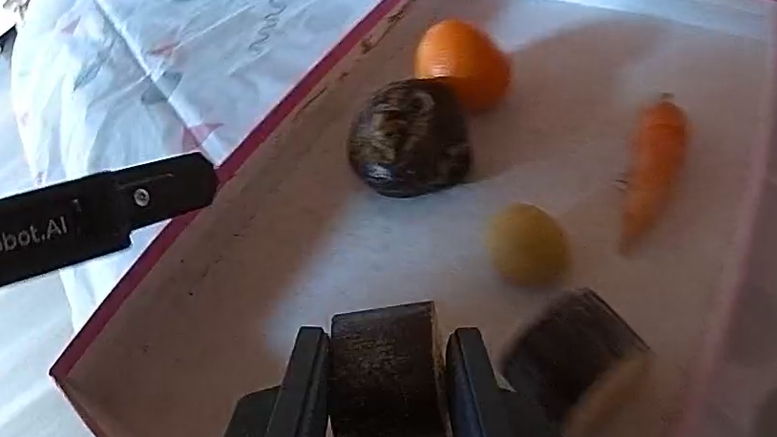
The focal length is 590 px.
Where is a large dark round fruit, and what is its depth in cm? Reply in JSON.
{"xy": [408, 144], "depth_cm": 21.0}
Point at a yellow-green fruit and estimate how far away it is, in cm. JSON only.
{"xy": [524, 239], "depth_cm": 17.7}
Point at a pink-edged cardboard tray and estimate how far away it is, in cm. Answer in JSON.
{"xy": [291, 247], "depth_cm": 22.5}
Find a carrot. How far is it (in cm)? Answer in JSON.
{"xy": [662, 122], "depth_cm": 19.4}
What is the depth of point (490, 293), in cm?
19.0
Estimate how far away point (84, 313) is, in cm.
27.1
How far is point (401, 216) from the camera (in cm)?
22.1
